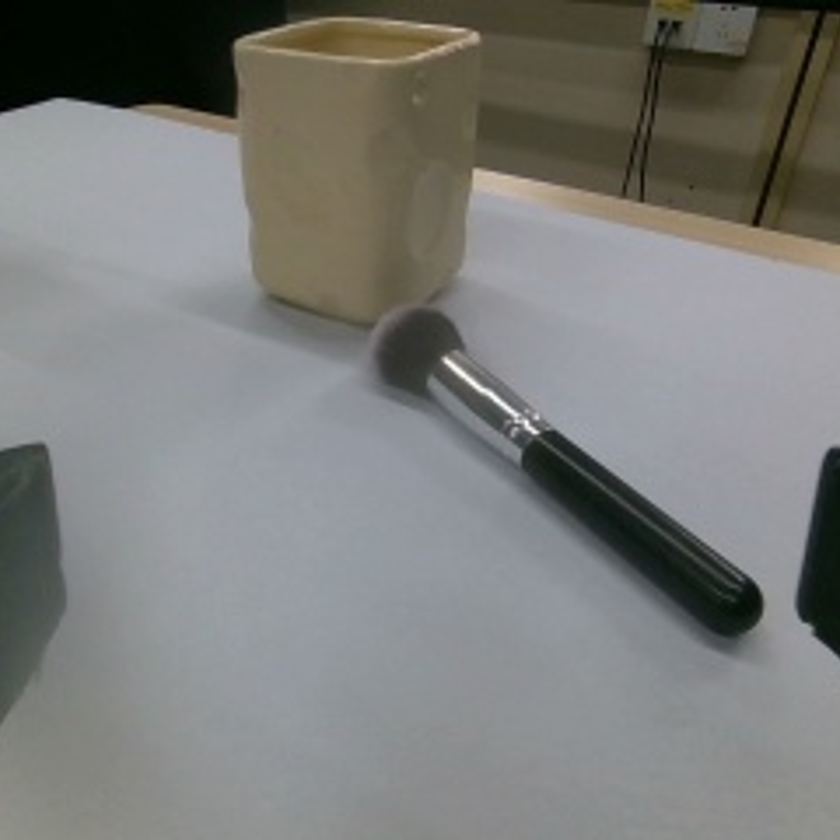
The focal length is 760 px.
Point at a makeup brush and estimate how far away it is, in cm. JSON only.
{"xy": [565, 474], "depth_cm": 23.0}
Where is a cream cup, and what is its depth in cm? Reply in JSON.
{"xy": [355, 159], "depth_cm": 28.2}
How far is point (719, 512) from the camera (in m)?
0.24
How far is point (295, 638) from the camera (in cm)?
19.8
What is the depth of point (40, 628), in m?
0.08
